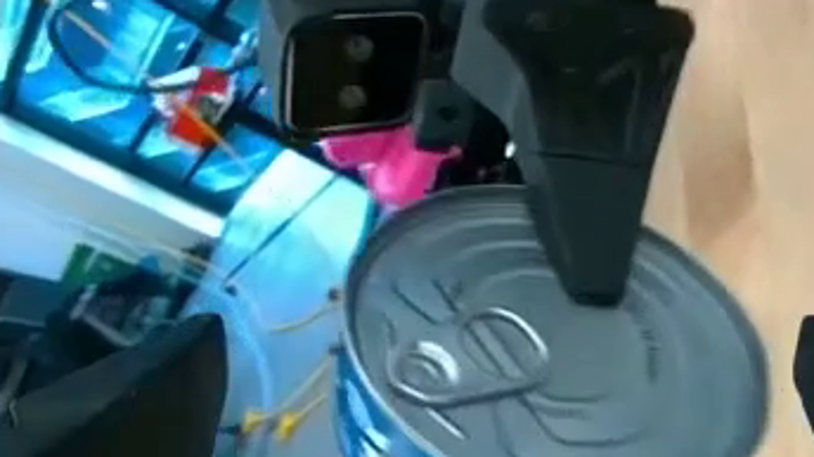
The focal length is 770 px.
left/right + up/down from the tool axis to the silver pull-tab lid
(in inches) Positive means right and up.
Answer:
[+0.3, -0.7]
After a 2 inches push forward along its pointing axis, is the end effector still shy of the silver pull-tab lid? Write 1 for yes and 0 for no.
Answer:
0
